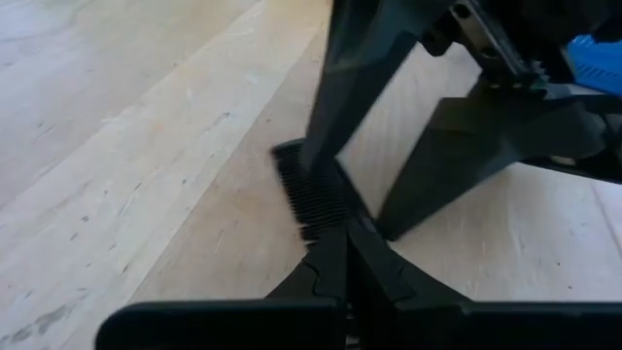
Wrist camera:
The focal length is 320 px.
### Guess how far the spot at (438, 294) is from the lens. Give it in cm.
6.0 cm.

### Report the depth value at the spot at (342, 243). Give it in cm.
8.7 cm.

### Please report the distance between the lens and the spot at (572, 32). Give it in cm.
9.4 cm.

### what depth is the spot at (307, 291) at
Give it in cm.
6.2 cm.

